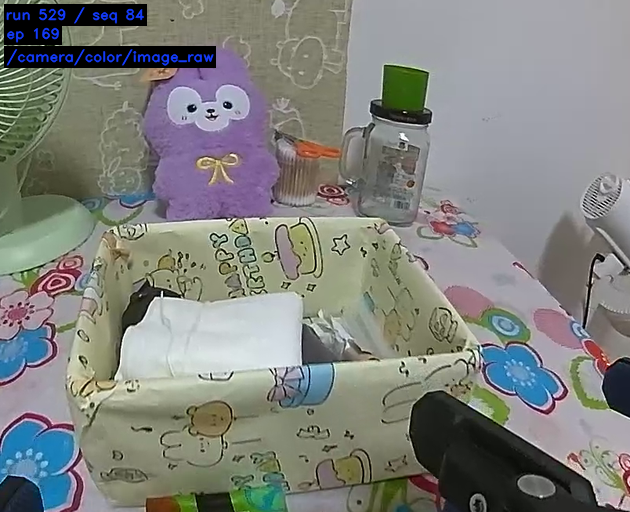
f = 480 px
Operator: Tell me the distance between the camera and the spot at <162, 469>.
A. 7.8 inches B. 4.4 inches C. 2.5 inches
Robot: A
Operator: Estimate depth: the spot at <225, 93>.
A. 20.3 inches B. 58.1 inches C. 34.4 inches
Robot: A
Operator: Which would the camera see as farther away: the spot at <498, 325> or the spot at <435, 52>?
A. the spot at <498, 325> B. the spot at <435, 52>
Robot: B
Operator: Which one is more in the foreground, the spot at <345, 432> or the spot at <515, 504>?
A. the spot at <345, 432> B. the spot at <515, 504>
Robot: B
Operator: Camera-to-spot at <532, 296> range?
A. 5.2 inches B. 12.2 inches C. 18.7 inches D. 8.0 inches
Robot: C
